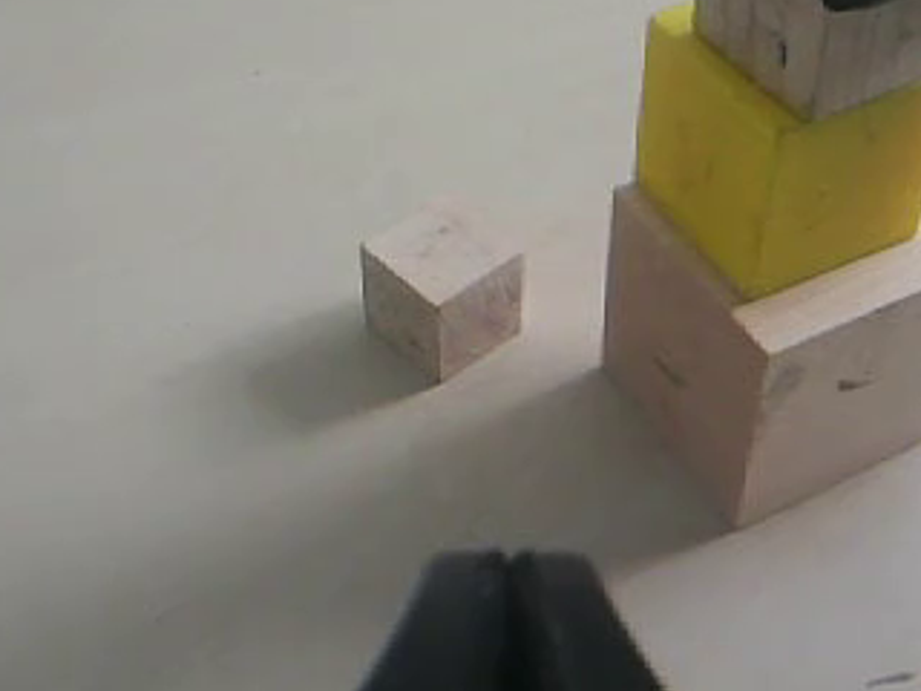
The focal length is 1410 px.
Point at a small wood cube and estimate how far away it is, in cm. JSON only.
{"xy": [444, 289], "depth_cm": 45.4}
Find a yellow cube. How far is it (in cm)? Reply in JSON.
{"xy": [784, 200], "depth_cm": 36.7}
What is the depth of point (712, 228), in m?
0.395
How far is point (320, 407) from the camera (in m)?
0.471
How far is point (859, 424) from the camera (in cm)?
42.9
